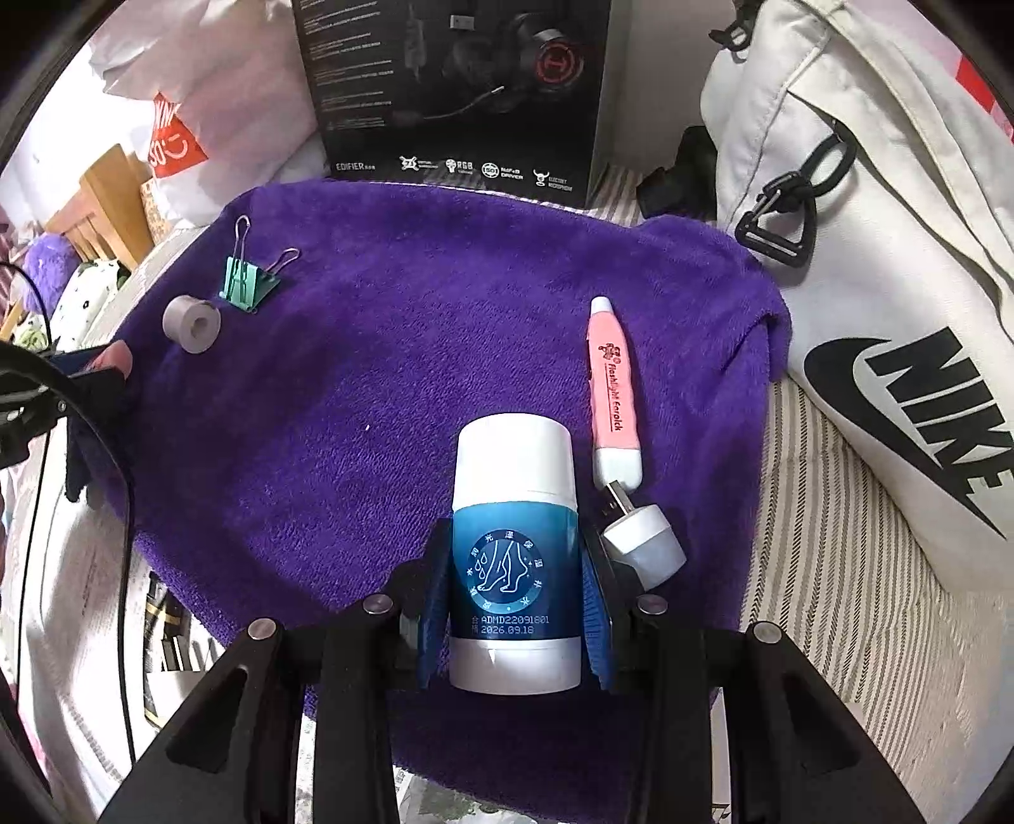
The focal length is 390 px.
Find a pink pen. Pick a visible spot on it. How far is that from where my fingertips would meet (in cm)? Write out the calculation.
Where the fingertips would meet: at (518, 538), depth ≈ 12.9 cm
Pink pen: at (614, 421), depth ≈ 13.3 cm
Ahead = object depth - fingertip depth = 13.3 - 12.9 = 0.4 cm
Right of the fingertips ≈ 3.3 cm
Down from the fingertips ≈ -4.0 cm
Total distance = sqrt(ahead^2 + right^2 + down^2) = sqrt(0.4^2 + 3.3^2 + (-4.0)^2) = 5.2 cm
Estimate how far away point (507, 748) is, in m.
0.094
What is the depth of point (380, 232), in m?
0.189
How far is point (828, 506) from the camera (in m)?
0.134
